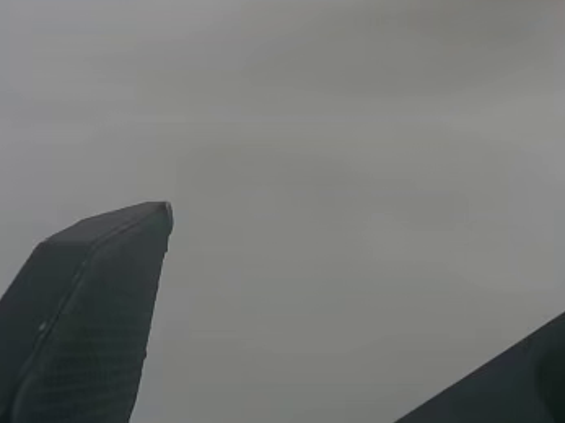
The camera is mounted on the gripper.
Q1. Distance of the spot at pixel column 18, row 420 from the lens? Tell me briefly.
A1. Depth: 2.3 inches.

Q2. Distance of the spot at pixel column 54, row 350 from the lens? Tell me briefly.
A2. Depth: 2.5 inches.

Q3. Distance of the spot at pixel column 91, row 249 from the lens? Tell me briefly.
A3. Depth: 3.0 inches.

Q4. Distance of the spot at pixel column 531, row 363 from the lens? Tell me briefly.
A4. Depth: 8.0 inches.

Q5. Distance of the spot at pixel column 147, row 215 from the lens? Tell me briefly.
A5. Depth: 3.7 inches.

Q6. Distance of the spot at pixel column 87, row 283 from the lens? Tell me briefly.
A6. Depth: 2.8 inches.

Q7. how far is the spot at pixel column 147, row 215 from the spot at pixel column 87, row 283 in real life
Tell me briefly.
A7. 0.9 inches

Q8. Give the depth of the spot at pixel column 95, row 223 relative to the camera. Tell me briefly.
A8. It's roughly 3.4 inches from the lens.

